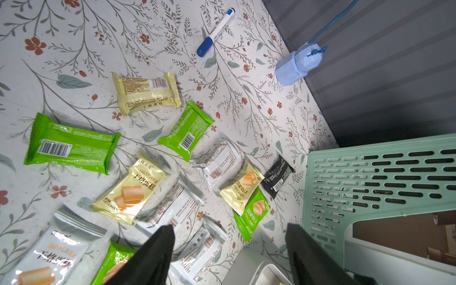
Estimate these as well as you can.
What is the distance between the camera and the blue-capped marker?
=> 30.7 cm.
sideways and vertical correction to aim the gripper at the blue-capped marker?
=> Left by 3.1 cm, up by 11.5 cm.
How far is the yellow packet near (122, 201) displaced sideways from the gripper fingers?
=> Left by 13.1 cm.
How much farther forward along the approach axis is the yellow packet near (122, 201) than the fingertips?
=> 8.4 cm.
